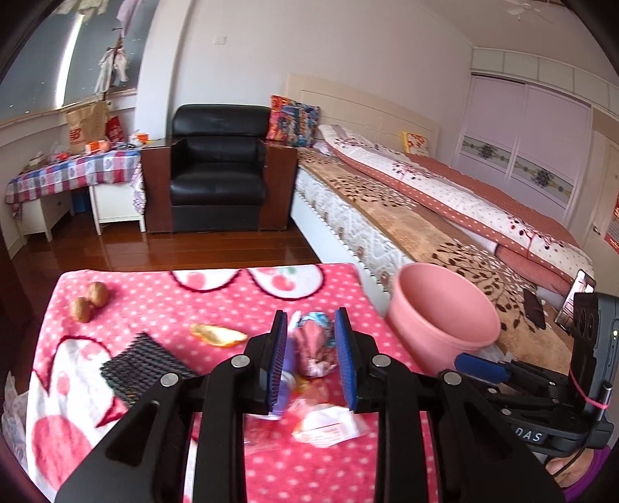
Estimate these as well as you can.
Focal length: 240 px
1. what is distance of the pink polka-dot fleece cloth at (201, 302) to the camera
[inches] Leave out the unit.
11.8
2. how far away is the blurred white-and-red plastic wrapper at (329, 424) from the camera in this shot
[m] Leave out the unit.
0.167
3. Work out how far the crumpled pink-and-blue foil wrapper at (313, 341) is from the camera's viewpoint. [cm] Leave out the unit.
25.2
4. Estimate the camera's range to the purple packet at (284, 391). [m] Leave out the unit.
0.191
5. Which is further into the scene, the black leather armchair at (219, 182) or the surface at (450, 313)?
black leather armchair at (219, 182)
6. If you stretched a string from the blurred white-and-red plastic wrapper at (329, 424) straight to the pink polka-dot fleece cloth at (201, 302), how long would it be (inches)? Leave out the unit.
8.9
